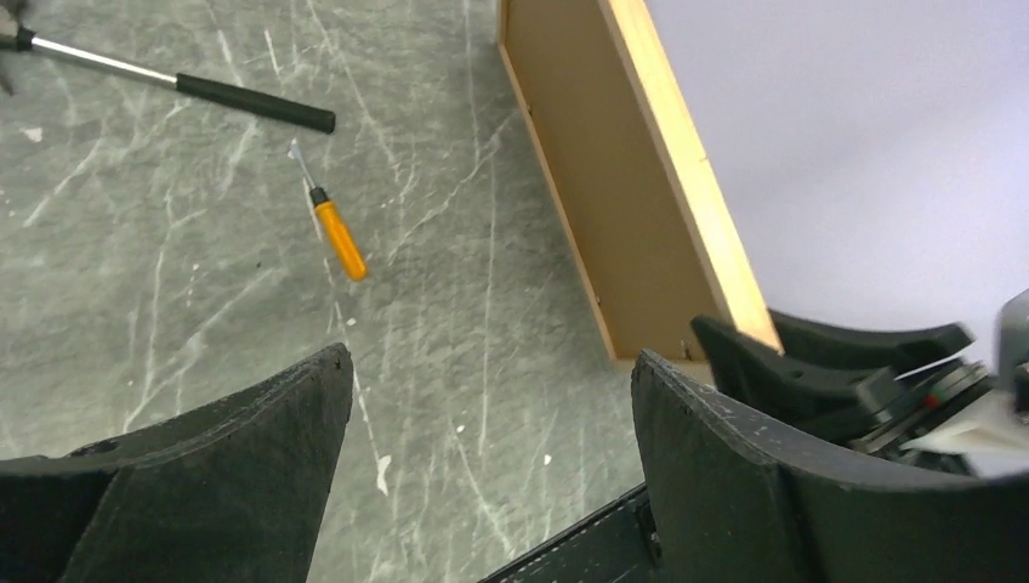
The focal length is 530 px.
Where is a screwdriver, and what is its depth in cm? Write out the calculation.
Location: (337, 233)
Endpoints: (290, 143), (361, 279)
Apparent span = √((361 − 290)² + (279 − 143)²) = 153 px
Actual span ≈ 13.9 cm
Depth = focal length × actual span / apparent span = 530 × 13.9 / 153 = 48.2 cm
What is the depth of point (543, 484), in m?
0.534
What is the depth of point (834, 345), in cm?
27.4
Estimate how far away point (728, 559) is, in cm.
8.2
